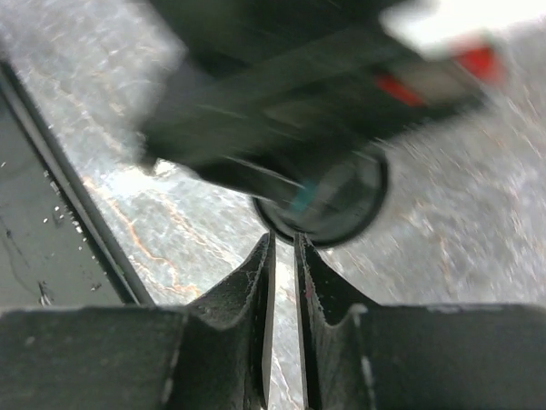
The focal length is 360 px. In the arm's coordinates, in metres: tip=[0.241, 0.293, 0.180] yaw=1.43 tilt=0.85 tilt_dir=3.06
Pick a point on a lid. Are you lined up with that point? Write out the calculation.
Lid: at (350, 205)
Where the gripper would land, going straight down: (298, 213)
Offset right in the picture ~ 0.034 m
Offset up in the picture ~ 0.013 m
Picture right, in the arm's axes = (cos(yaw), sin(yaw)) = (cos(1.43), sin(1.43)) = (0.140, 0.990)
Picture up, in the arm's axes = (-sin(yaw), cos(yaw)) = (-0.990, 0.140)
Move = offset right * picture right + offset up * picture up = 0.034 * (0.140, 0.990) + 0.013 * (-0.990, 0.140) = (-0.008, 0.035) m
New position = tip + move = (0.241, 0.293) + (-0.008, 0.035) = (0.233, 0.328) m
Distance to move = sqrt((-0.008)**2 + 0.035**2) = 0.036 m
Lined up (within 0.02 m)? 0.036 >= 0.02, so no
